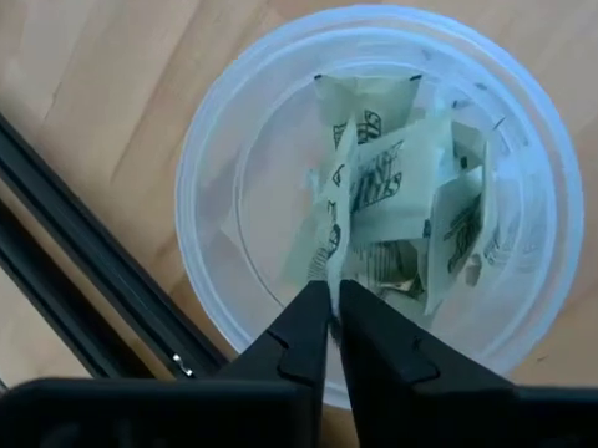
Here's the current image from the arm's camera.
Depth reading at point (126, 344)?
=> 261 millimeters.
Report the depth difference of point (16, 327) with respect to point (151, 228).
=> 58 millimeters.
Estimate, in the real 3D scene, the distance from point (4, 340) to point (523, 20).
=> 389 millimeters.
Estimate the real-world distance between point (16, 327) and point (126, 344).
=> 107 millimeters.
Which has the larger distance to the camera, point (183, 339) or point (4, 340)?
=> Point (4, 340).
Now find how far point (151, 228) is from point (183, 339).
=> 68 millimeters.
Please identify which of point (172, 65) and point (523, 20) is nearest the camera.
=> Point (523, 20).
